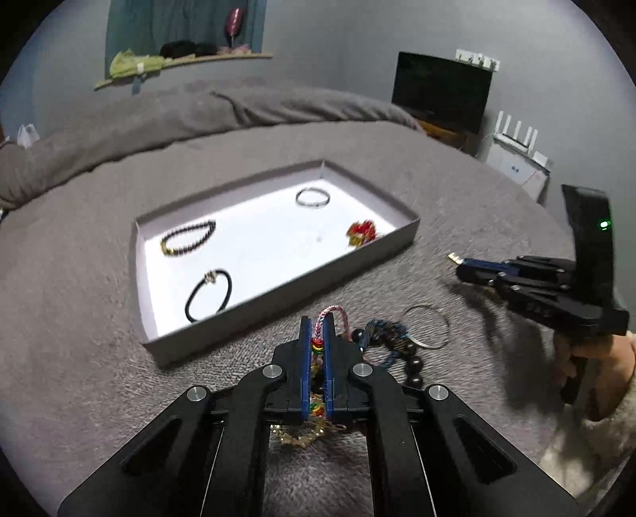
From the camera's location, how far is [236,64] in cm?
155.7

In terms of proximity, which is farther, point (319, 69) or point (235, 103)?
point (319, 69)

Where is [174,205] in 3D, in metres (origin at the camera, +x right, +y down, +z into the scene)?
(-0.180, -0.072, 0.264)

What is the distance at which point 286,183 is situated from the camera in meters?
0.346

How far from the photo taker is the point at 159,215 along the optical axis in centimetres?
25.6

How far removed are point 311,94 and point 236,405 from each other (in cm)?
88.1

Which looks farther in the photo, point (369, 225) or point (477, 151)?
point (477, 151)

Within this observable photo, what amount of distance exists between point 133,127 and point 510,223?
0.940 meters

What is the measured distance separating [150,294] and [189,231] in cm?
10.0

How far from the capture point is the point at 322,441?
0.403 feet

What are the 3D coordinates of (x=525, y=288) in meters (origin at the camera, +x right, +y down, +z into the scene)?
(0.158, 0.019, 0.136)

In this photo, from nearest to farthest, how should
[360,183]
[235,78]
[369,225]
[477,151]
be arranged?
[369,225]
[360,183]
[235,78]
[477,151]

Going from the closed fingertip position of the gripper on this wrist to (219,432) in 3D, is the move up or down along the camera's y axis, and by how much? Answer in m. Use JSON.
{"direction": "down", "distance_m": 0.019}

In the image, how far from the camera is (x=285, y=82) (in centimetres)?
105.2

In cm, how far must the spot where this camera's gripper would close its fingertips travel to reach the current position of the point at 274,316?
7.4

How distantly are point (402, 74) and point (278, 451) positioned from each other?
6.449ft

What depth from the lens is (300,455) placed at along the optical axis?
0.114 m

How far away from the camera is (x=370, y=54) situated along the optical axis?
1.556 m

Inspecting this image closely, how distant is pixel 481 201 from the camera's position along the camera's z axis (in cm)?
39.3

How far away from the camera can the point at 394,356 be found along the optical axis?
0.167 metres

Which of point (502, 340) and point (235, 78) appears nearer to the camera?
point (502, 340)

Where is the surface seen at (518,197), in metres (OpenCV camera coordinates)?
(0.516, -0.168, 0.457)

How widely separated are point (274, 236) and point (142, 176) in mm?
373

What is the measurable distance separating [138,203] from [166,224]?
0.411 ft

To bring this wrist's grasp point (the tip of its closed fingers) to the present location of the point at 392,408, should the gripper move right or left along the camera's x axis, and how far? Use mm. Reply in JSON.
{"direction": "right", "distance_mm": 21}

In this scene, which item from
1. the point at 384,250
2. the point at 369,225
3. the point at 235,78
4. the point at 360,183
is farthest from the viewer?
the point at 235,78

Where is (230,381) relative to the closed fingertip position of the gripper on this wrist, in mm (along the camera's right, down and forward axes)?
(-61, 48, 20)
